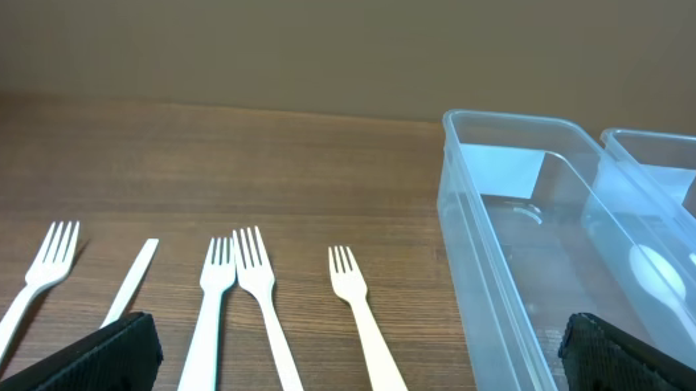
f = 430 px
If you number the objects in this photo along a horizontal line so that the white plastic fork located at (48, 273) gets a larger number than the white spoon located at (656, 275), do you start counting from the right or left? right
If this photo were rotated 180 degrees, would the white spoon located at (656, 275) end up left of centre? yes
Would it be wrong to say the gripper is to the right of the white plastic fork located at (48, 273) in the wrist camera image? no
